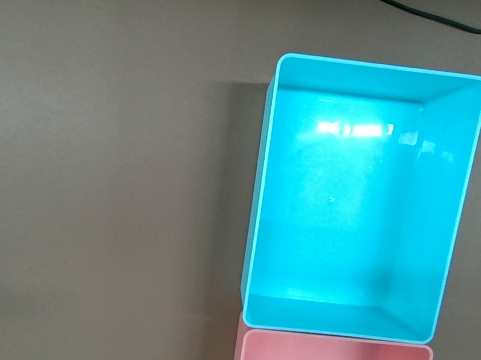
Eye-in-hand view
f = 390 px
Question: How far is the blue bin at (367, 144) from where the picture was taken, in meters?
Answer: 0.539 meters

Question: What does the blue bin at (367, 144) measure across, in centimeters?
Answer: 24.3 centimeters

